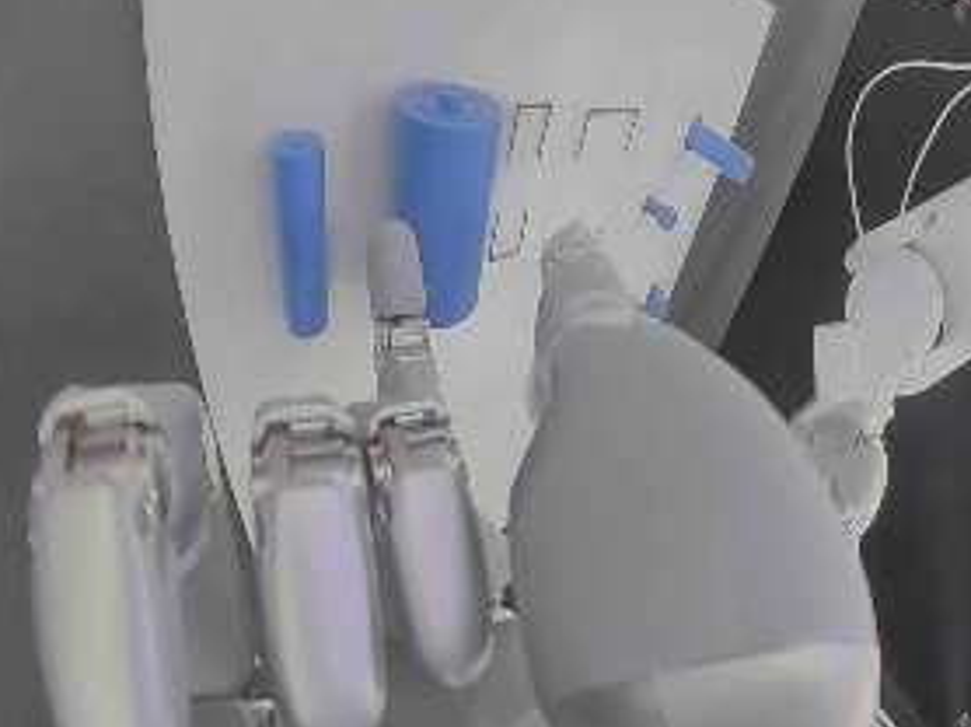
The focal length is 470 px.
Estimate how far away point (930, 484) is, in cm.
74.4
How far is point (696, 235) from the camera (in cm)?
42.1
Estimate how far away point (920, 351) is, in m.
0.272
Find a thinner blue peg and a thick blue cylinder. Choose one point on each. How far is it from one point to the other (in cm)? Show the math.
Thinner blue peg: pixel (298, 232), depth ≈ 12.0 cm
Thick blue cylinder: pixel (445, 197), depth ≈ 13.2 cm
Offset in the image plane ≈ 4.0 cm
Depth offset = 13.2 - 12.0 = 1.2 cm
Total distance = √(offset in the image plane² + depth offset²) = √(4.0² + 1.2²) = 4.2 cm
